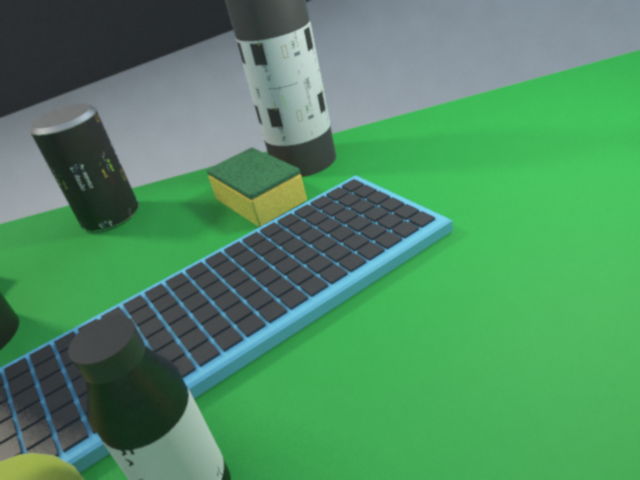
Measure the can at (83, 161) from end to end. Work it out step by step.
Physical size ≈ 13.2 cm
Edges: (57, 109), (116, 227)
Size in the image = √((116 - 57)² + (227 - 109)²) = 132 px
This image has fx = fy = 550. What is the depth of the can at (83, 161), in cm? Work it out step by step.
Distance = focal length · physical size / size in the image = 550 · 13.2 / 132 = 55.0 cm
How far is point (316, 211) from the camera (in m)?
0.51
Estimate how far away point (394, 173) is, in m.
0.57
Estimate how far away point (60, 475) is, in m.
0.28
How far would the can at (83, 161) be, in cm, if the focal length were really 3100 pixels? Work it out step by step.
Distance = focal length · physical size / size in the image = 3100 · 13.2 / 132 = 310.0 cm
